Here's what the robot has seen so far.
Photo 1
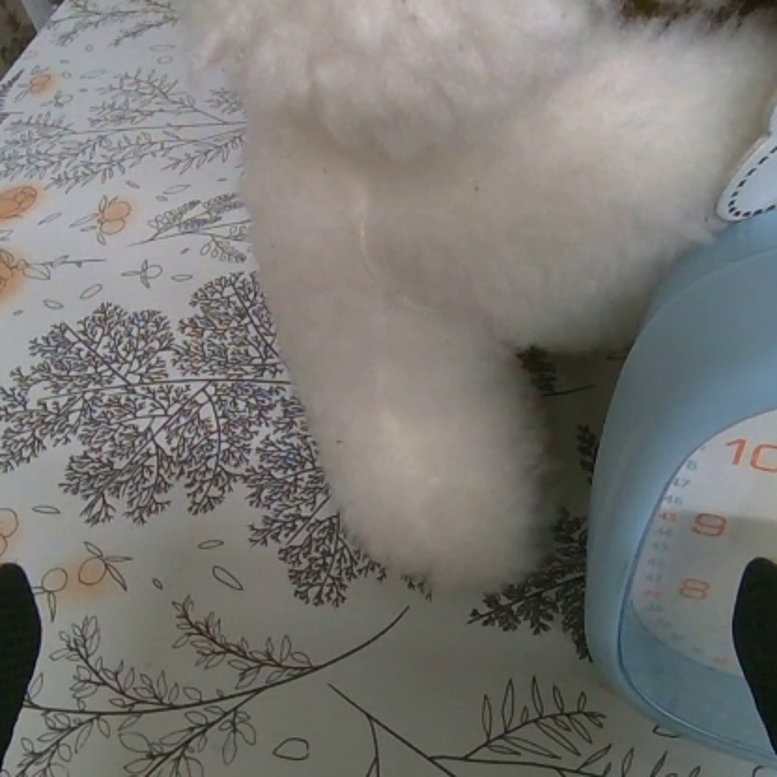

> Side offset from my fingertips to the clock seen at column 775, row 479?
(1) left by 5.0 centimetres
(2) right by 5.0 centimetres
(2) right by 5.0 centimetres
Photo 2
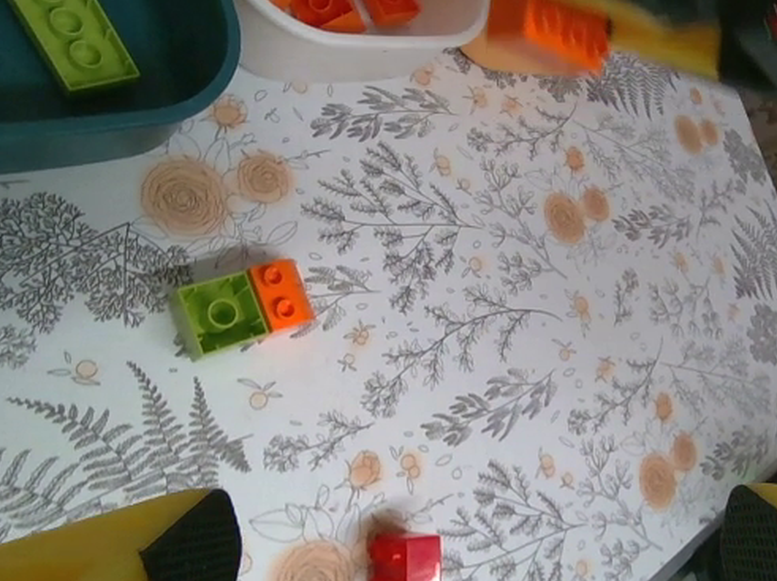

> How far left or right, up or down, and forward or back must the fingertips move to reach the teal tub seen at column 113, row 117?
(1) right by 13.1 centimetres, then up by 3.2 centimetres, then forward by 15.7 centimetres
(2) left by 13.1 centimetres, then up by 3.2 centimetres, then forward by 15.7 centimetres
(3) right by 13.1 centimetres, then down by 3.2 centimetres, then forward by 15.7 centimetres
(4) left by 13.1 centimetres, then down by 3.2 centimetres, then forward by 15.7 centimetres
(2) left by 13.1 centimetres, then up by 3.2 centimetres, then forward by 15.7 centimetres
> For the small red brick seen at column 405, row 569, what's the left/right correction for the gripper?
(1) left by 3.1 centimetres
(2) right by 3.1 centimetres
(1) left by 3.1 centimetres
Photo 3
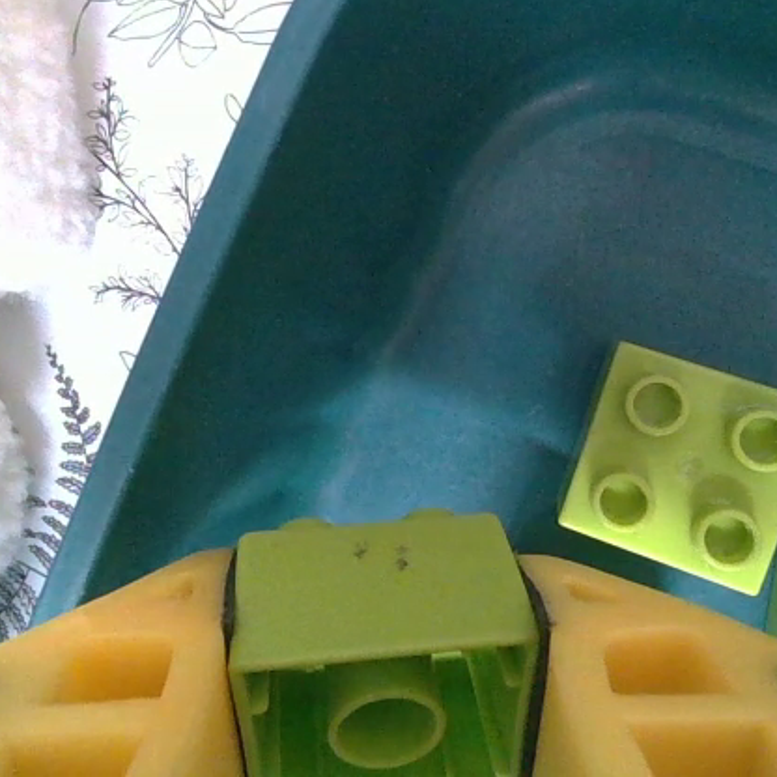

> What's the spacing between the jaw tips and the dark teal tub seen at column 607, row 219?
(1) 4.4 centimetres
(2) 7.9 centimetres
(2) 7.9 centimetres
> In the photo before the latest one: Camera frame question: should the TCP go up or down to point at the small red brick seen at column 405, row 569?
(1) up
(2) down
(2) down
